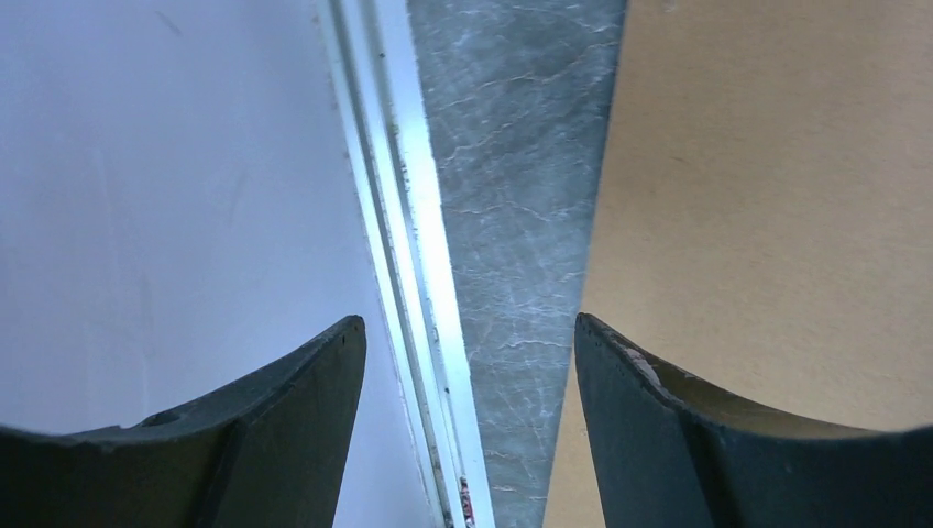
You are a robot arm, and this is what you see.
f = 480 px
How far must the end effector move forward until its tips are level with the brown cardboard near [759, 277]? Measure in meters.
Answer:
0.033 m
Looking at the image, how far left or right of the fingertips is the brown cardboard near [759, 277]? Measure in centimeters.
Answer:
right by 11.4 cm
